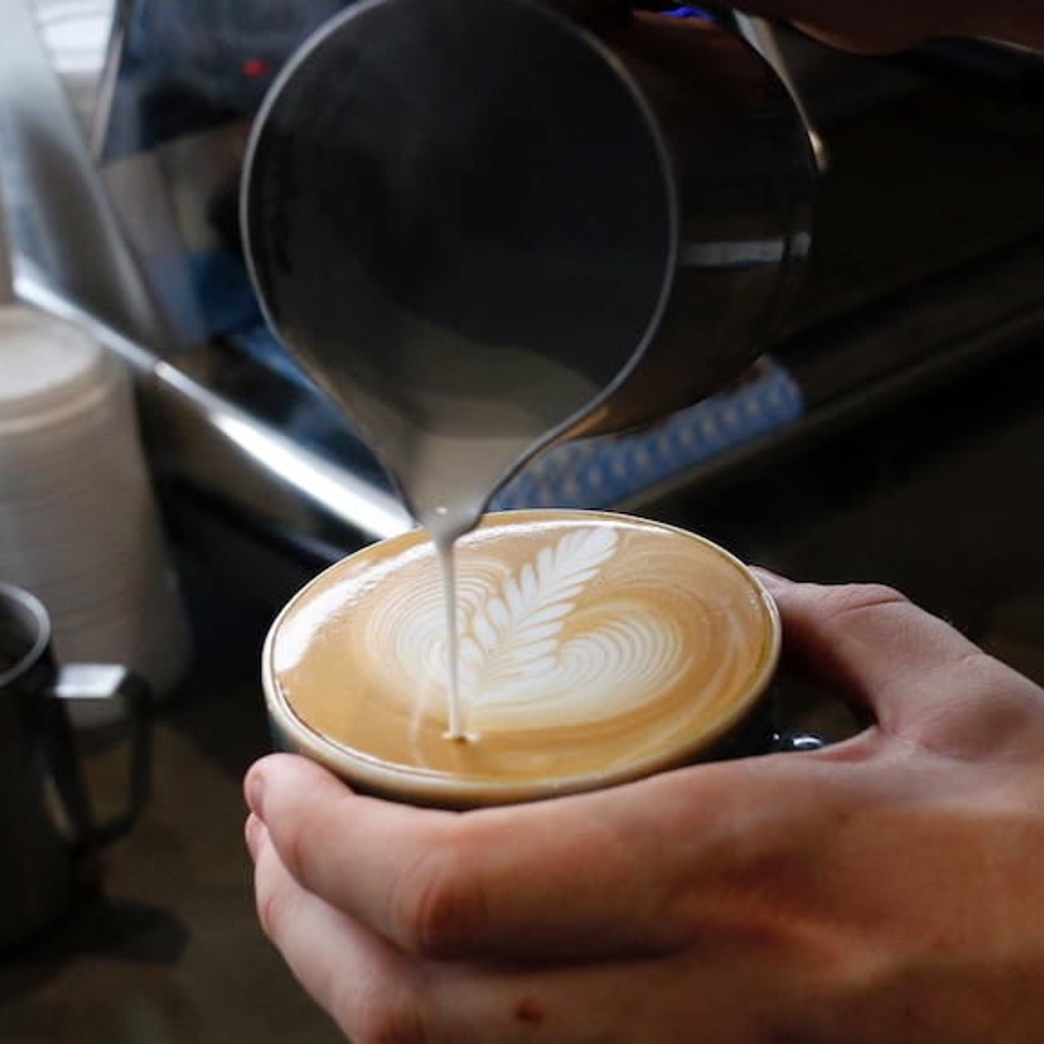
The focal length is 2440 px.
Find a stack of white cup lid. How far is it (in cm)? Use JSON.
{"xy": [40, 480], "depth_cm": 80.5}
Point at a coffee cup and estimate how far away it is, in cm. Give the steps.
Pixel: (529, 658)
Edge pixels: (267, 679), (779, 641)
Size in pixels = sqrt((779 - 267)^2 + (679 - 641)^2) = 513 px
Physical size: about 11.8 cm
Distance = focal length * physical size / size in pixels = 2440 * 11.8 / 513 = 56.1 cm
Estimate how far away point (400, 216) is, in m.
0.533
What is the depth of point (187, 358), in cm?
84.6
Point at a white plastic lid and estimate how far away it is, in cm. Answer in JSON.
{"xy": [0, 367], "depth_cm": 81.9}
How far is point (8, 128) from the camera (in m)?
0.883
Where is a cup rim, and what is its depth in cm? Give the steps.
Pixel: (514, 788)
Edge pixels: (285, 738), (779, 654)
Size in pixels = sqrt((779 - 285)^2 + (738 - 654)^2) = 501 px
Physical size: about 10.6 cm
Distance = focal length * physical size / size in pixels = 2440 * 10.6 / 501 = 51.6 cm
